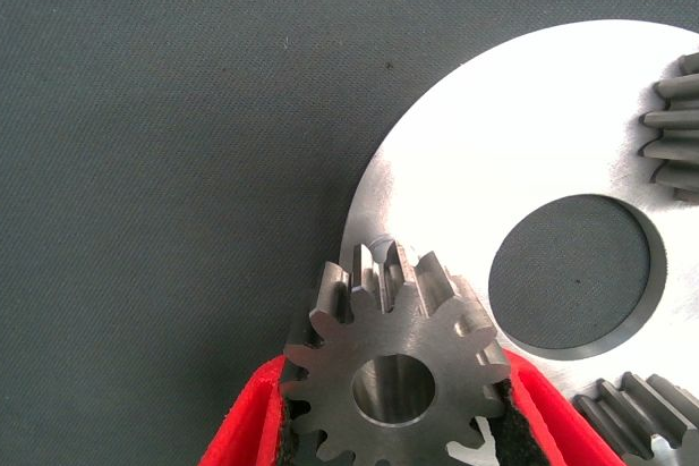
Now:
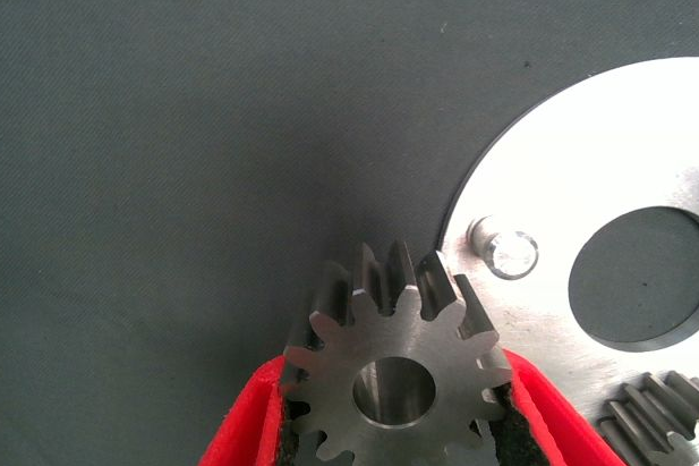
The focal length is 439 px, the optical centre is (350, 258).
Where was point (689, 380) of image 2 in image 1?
[644, 382]
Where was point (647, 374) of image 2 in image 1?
[600, 381]
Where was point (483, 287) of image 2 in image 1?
hidden
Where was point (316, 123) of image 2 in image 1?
[174, 174]
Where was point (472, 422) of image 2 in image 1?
on the gripper
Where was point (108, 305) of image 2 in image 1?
[2, 409]
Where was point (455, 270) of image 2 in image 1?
hidden
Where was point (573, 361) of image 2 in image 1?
hidden
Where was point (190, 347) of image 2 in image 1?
[103, 437]
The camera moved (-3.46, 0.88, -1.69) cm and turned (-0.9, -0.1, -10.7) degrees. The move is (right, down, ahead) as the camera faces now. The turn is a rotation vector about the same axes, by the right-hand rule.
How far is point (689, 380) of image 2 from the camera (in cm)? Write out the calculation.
Same point in image 1: (644, 382)
Lens distortion: small
With the camera's turn undone = (644, 382) rotated by (0.9, 0.1, 10.7) degrees = (616, 427)
Shift in x = 616 - 689 = -73 px
Pixels from centre = 616 - 350 = 266 px
Depth = (focal length * move right - pixels from centre * move ahead) / shift = (439 * (-3.46) - 266 * (-1.69)) / (-73) = (-1518.94 - (-449.54)) / (-73) = -1069.4 / (-73) = 14.6 cm
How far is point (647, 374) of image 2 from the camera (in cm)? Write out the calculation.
Same point in image 1: (600, 381)
Lens distortion: small
With the camera's turn undone = (600, 381) rotated by (0.9, 0.1, 10.7) degrees = (573, 418)
Shift in x = 573 - 647 = -74 px
Pixels from centre = 573 - 350 = 223 px
Depth = (focal length * move right - pixels from centre * move ahead) / shift = (439 * (-3.46) - 223 * (-1.69)) / (-74) = (-1518.94 - (-376.87)) / (-74) = -1142.07 / (-74) = 15.4 cm
